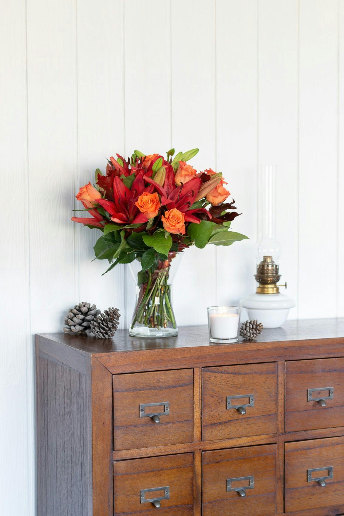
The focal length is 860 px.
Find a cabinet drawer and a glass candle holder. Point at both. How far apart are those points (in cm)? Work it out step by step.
Cabinet drawer: at (155, 402), depth ≈ 182.5 cm
Glass candle holder: at (223, 324), depth ≈ 190.0 cm
Gap in the image plane ≈ 21.8 cm
Depth gap = 190.0 - 182.5 = 7.5 cm
Distance = sqrt(gap in the image plane^2 + depth gap^2) = sqrt(21.8^2 + 7.5^2) = 23.1 cm
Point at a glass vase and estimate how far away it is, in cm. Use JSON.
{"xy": [155, 297], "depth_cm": 198.2}
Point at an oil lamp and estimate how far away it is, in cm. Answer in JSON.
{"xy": [268, 259], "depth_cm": 221.3}
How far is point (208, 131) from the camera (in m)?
2.283
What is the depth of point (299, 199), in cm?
239.0
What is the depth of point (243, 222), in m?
2.323
